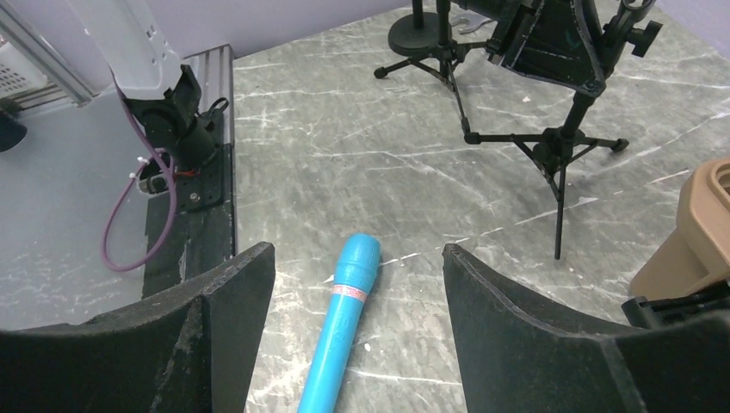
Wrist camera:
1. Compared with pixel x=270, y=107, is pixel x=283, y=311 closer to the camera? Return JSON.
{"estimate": true}
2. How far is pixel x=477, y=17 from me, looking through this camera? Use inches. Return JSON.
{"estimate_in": 25.5}
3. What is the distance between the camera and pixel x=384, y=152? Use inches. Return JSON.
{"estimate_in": 20.5}
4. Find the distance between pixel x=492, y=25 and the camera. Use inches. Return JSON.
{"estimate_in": 25.0}
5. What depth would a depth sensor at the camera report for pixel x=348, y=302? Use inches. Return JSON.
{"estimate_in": 14.8}
